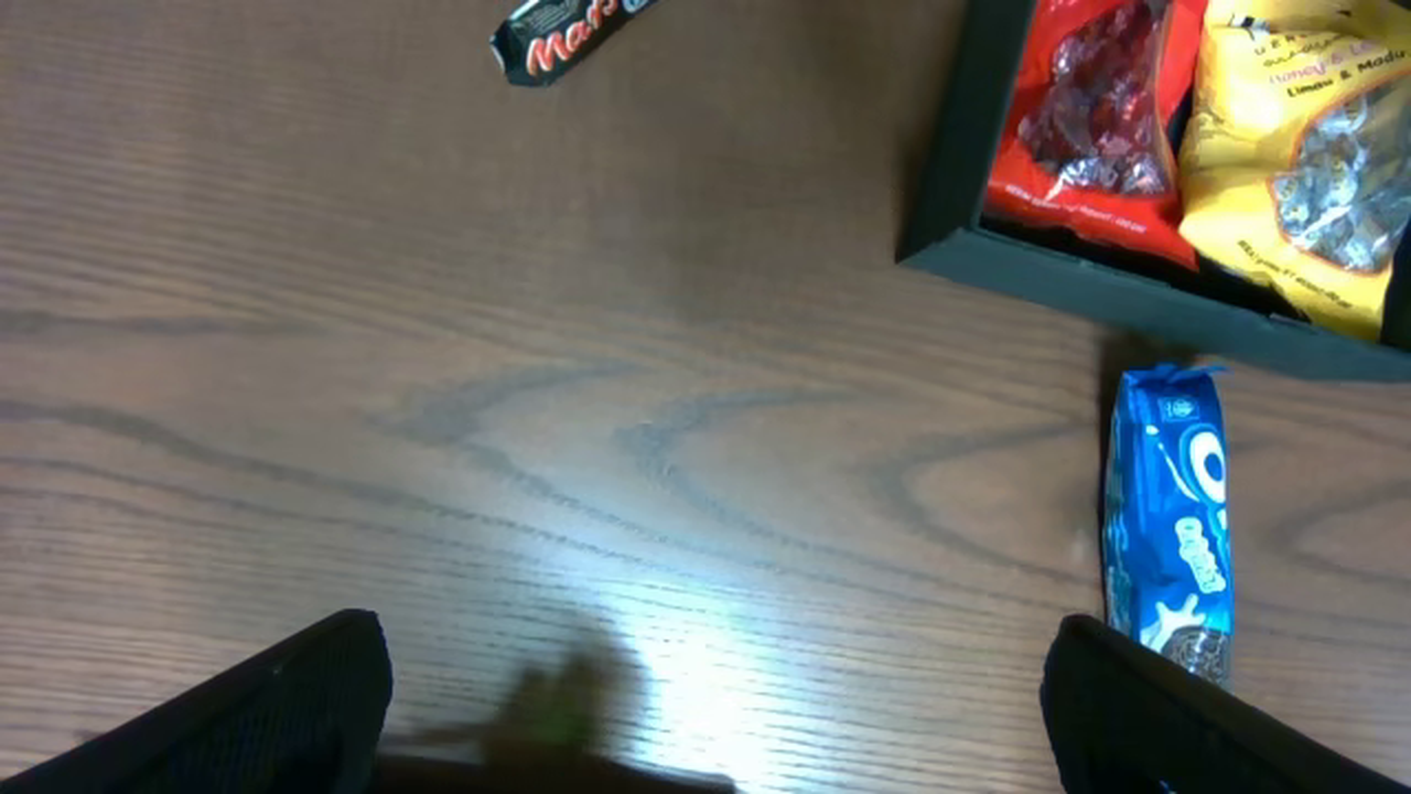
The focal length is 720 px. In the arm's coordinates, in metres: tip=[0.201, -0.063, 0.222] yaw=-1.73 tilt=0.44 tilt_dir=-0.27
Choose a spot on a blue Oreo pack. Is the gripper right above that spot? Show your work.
Blue Oreo pack: pixel (1169, 528)
Going straight down, the gripper lands at: (682, 461)
Error right in the image ≈ 0.203 m
Error up in the image ≈ -0.023 m
Image right, in the arm's axes = (cos(yaw), sin(yaw)) = (cos(-1.73), sin(-1.73)) = (-0.159, -0.987)
Image up, in the arm's axes = (-sin(yaw), cos(yaw)) = (0.987, -0.159)
Move = error right × image right + error up × image up = 0.203 × (-0.159, -0.987) + (-0.023) × (0.987, -0.159) = (-0.055, -0.197) m
Target = tip + move = (0.201, -0.063) + (-0.055, -0.197) = (0.146, -0.260) m
Distance to move = √((-0.055)² + (-0.197)²) = 0.205 m
Lined up (within 0.02 m)? 0.205 ≥ 0.02, so no
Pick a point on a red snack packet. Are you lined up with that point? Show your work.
Red snack packet: pixel (1085, 164)
Going straight down, the gripper lands at: (682, 461)
Error right in the image ≈ 0.161 m
Error up in the image ≈ 0.125 m
Image right, in the arm's axes = (cos(yaw), sin(yaw)) = (cos(-1.73), sin(-1.73)) = (-0.159, -0.987)
Image up, in the arm's axes = (-sin(yaw), cos(yaw)) = (0.987, -0.159)
Move = error right × image right + error up × image up = 0.161 × (-0.159, -0.987) + 0.125 × (0.987, -0.159) = (0.098, -0.179) m
Target = tip + move = (0.201, -0.063) + (0.098, -0.179) = (0.299, -0.242) m
Distance to move = √(0.098² + (-0.179)²) = 0.204 m
Lined up (within 0.02 m)? 0.204 ≥ 0.02, so no
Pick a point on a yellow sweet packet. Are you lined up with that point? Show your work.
Yellow sweet packet: pixel (1295, 166)
Going straight down, the gripper lands at: (682, 461)
Error right in the image ≈ 0.239 m
Error up in the image ≈ 0.124 m
Image right, in the arm's axes = (cos(yaw), sin(yaw)) = (cos(-1.73), sin(-1.73)) = (-0.159, -0.987)
Image up, in the arm's axes = (-sin(yaw), cos(yaw)) = (0.987, -0.159)
Move = error right × image right + error up × image up = 0.239 × (-0.159, -0.987) + 0.124 × (0.987, -0.159) = (0.084, -0.256) m
Target = tip + move = (0.201, -0.063) + (0.084, -0.256) = (0.285, -0.319) m
Distance to move = √(0.084² + (-0.256)²) = 0.269 m
Lined up (within 0.02 m)? 0.269 ≥ 0.02, so no
